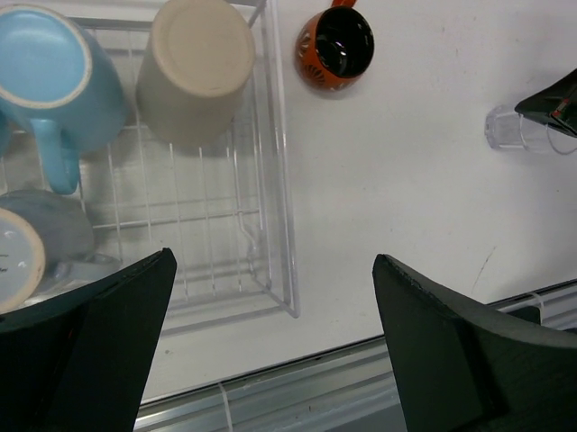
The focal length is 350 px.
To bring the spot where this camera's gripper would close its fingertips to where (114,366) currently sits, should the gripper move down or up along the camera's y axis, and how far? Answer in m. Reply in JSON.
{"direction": "down", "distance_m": 0.025}

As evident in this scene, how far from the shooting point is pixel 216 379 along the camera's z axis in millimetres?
394

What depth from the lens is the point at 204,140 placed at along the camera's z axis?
31.6 cm

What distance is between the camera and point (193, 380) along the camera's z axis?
385 millimetres

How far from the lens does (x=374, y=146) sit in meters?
0.448

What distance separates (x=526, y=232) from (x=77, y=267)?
61.1 cm

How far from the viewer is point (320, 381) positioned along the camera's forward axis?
0.438m

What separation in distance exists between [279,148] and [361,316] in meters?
0.237

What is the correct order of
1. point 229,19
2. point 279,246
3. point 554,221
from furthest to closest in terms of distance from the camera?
point 554,221
point 279,246
point 229,19

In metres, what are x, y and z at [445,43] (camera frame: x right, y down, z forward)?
(0.217, -0.240, 0.479)

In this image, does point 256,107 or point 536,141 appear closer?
point 256,107

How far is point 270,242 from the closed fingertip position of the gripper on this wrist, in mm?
259

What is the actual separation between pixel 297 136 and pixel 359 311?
23.4cm

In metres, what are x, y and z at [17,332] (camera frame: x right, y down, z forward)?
(-0.052, 0.022, 0.067)

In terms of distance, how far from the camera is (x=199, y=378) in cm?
38.8

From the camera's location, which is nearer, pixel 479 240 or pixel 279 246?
pixel 279 246

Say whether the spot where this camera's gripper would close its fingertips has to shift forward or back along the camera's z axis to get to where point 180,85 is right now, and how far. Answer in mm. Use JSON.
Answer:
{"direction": "forward", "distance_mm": 51}

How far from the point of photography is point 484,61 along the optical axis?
0.504m

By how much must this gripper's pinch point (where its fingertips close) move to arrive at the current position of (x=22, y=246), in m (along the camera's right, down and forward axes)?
(-0.150, -0.001, 0.056)

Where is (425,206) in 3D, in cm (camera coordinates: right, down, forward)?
(18.8, -1.6, 48.1)

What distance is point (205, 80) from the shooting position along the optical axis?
20.4 cm

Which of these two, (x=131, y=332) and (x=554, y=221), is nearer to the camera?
(x=131, y=332)

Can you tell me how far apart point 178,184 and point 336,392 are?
0.322 m

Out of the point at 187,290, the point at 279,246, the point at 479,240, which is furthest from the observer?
the point at 479,240

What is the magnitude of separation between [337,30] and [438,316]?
38.1 centimetres

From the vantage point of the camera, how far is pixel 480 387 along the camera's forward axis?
0.067 m

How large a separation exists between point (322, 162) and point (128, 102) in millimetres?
219
